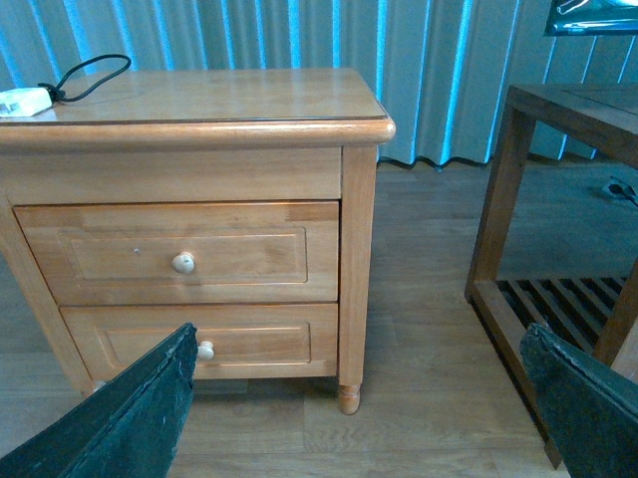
pixel of the darker wooden rack: <518, 150>
